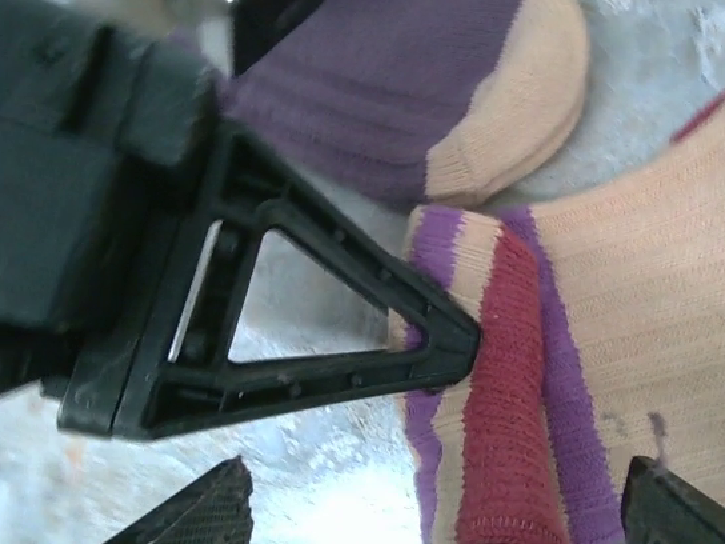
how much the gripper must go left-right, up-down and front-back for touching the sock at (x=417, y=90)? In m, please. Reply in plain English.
0.01 m to the left, 0.06 m up and 0.12 m forward in the hand's frame.
